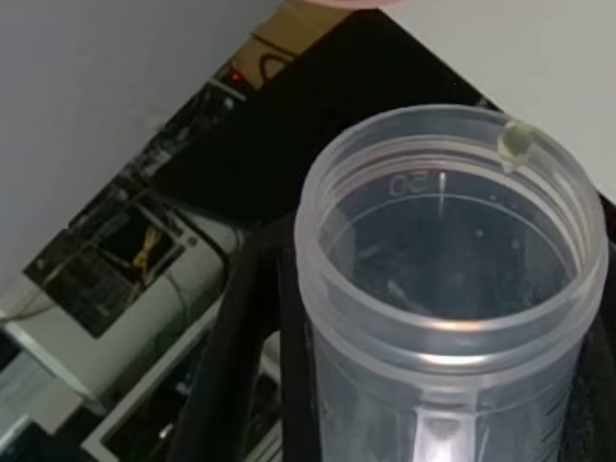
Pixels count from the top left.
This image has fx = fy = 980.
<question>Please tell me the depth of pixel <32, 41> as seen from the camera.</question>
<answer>54.5 cm</answer>
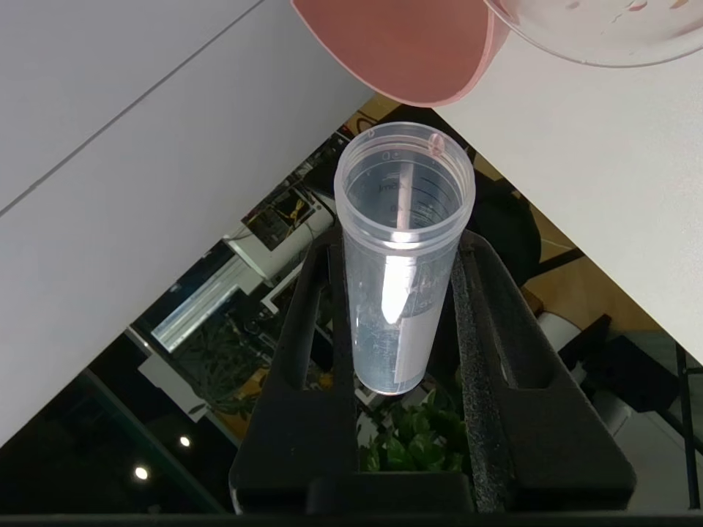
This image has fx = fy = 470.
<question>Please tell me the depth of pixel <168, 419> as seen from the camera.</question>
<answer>339.2 cm</answer>
